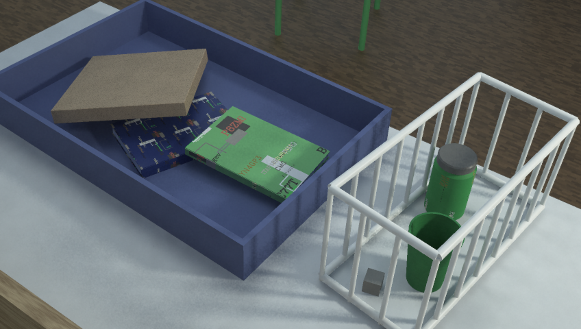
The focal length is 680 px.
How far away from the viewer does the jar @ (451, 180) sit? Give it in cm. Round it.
101 centimetres
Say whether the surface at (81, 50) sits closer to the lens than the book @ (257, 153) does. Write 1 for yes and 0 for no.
0
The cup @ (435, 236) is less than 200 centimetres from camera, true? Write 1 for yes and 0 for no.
1
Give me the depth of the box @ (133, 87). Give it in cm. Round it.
119 centimetres
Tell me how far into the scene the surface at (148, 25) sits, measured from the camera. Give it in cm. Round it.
145 centimetres
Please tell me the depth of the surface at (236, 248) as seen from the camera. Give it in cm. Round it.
94 centimetres
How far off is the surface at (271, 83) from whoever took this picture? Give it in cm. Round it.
131 centimetres
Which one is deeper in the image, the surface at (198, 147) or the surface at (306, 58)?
the surface at (306, 58)
